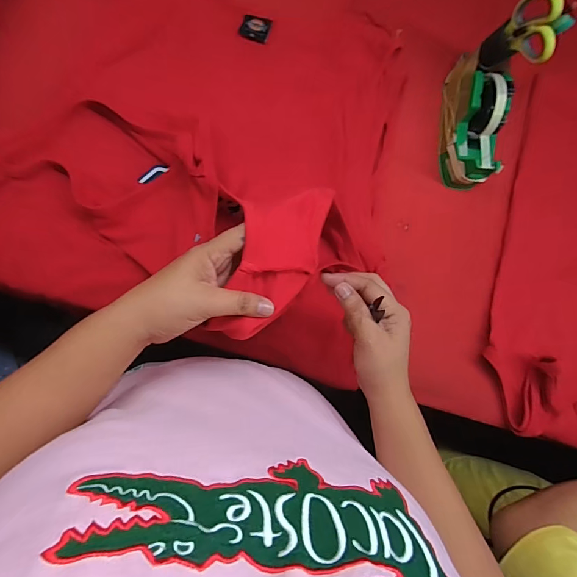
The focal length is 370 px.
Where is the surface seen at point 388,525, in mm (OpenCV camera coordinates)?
(59, 141, 223)

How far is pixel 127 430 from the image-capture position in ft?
0.806

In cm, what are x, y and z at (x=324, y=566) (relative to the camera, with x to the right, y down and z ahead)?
(1.8, 13.7, 18.4)

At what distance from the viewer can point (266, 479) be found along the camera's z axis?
225 millimetres

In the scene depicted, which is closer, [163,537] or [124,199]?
[163,537]

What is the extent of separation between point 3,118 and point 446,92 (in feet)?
2.091

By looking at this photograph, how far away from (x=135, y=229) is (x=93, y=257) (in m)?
0.069

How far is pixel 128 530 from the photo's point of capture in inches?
6.78

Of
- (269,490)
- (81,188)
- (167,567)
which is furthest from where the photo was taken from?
(81,188)

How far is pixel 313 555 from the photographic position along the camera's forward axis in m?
0.189

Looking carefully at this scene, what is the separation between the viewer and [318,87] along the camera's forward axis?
55.4 centimetres

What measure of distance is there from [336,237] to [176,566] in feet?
1.430

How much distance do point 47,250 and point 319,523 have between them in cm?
49.9

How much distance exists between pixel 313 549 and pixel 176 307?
199 mm

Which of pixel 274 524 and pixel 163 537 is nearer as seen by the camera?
pixel 163 537

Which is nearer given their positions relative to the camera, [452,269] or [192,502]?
[192,502]

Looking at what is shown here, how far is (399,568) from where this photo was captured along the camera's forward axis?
0.657 feet

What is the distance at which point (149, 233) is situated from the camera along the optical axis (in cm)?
51.9

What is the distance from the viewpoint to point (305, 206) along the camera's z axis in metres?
0.373

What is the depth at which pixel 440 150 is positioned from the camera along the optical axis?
0.577 m

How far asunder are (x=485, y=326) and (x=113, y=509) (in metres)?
0.574

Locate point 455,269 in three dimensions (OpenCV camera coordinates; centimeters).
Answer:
(26.6, -3.1, 59.8)

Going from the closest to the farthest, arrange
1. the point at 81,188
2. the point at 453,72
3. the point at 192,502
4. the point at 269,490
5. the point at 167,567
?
the point at 167,567 < the point at 192,502 < the point at 269,490 < the point at 81,188 < the point at 453,72
